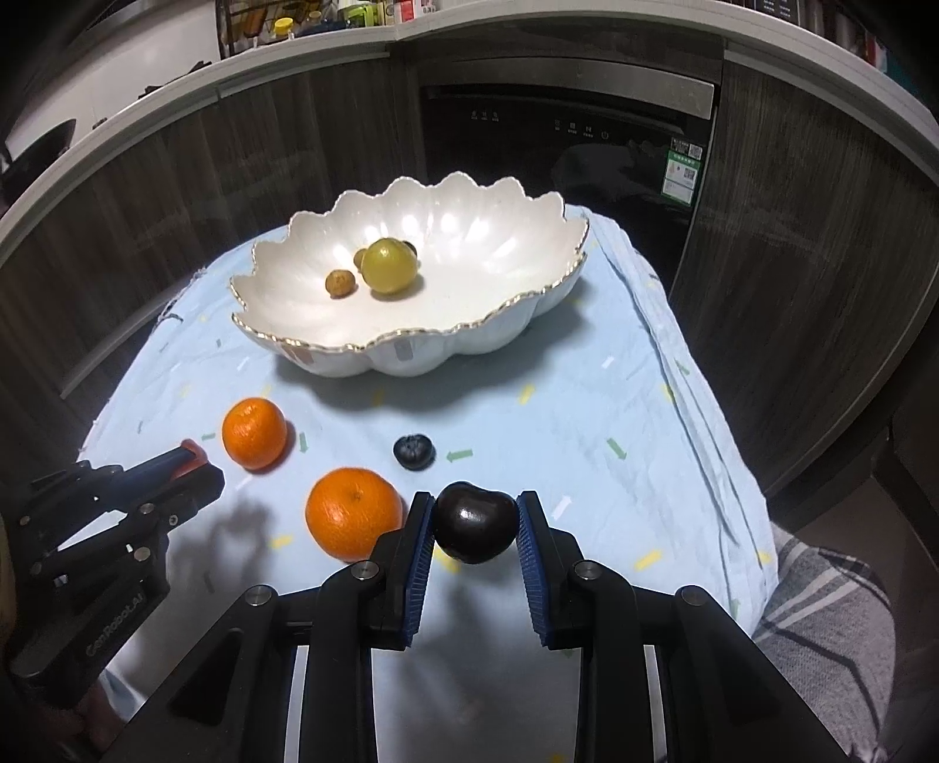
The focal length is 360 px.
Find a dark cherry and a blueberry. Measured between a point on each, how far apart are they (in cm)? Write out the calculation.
Dark cherry: pixel (474, 523), depth ≈ 10.6 cm
Blueberry: pixel (415, 454), depth ≈ 19.2 cm
Gap across the image ≈ 3.3 cm
Depth gap = 19.2 - 10.6 = 8.6 cm
Straight-line distance = √(gap across the image² + depth gap²) = √(3.3² + 8.6²) = 9.2 cm
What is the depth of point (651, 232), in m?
0.416
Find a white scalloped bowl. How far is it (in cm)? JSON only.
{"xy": [500, 255], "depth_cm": 31.6}
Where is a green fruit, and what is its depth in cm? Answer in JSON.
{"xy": [389, 263], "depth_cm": 26.6}
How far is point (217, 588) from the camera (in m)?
0.147
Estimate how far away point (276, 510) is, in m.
0.181
